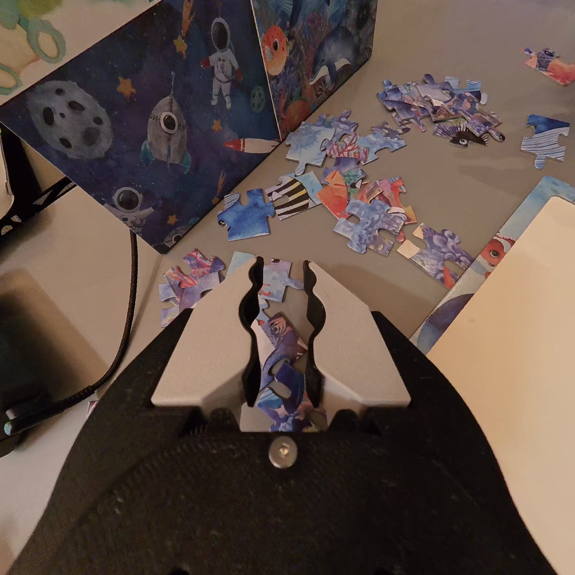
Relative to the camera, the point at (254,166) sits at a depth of 21.8 centimetres.
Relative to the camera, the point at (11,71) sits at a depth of 9.6 centimetres.
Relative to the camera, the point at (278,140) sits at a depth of 22.4 centimetres.
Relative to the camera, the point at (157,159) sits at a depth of 15.4 centimetres.
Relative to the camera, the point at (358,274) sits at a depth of 18.3 centimetres.
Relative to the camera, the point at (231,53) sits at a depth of 15.4 centimetres.
